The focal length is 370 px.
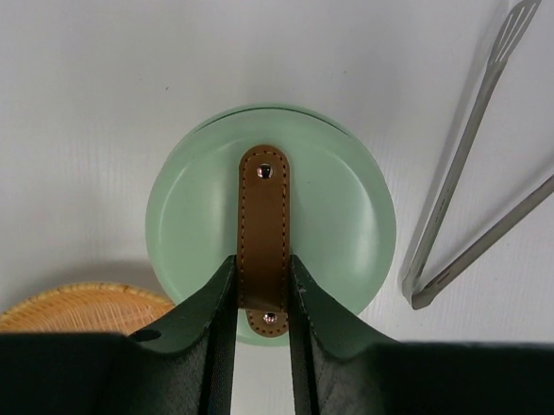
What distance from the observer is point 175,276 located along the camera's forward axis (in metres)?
0.159

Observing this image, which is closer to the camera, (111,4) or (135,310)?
(111,4)

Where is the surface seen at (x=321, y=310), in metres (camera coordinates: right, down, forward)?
(0.011, 0.025, 0.090)

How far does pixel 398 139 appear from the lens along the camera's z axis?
33.1 cm

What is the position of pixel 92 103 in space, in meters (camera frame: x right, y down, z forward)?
(-0.164, -0.093, 0.324)

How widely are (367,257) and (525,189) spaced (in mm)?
263

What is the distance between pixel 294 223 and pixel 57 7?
1.010 ft

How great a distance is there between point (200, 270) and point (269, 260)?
0.033m

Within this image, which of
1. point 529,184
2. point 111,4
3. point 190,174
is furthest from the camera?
point 529,184

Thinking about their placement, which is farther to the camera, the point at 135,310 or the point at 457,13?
the point at 135,310

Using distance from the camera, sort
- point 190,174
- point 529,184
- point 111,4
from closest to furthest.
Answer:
point 190,174, point 111,4, point 529,184

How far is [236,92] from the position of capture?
1.060ft

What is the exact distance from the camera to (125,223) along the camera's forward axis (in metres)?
0.344

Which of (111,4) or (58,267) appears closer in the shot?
(111,4)

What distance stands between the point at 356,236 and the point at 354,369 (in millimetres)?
120

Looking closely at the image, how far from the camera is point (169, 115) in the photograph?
1.071ft

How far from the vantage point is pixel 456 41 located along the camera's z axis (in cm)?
31.6

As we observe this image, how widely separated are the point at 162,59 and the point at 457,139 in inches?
10.58

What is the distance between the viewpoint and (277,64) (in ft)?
1.047

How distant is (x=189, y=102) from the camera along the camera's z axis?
0.324 meters

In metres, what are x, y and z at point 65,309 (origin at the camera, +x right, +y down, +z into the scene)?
(-0.203, 0.098, 0.349)

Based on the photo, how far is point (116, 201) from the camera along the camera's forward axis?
0.340 m

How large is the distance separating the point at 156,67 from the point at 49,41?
0.312ft
